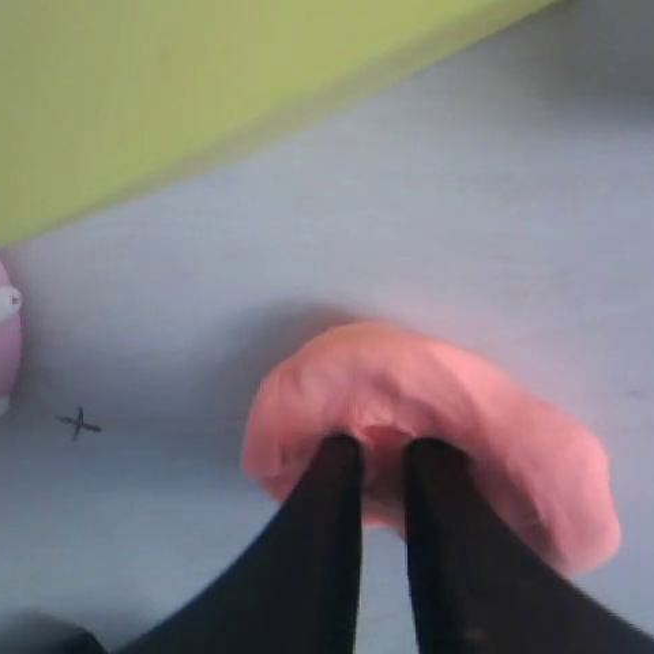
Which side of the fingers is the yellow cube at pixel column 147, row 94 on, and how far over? 0.022m to the left
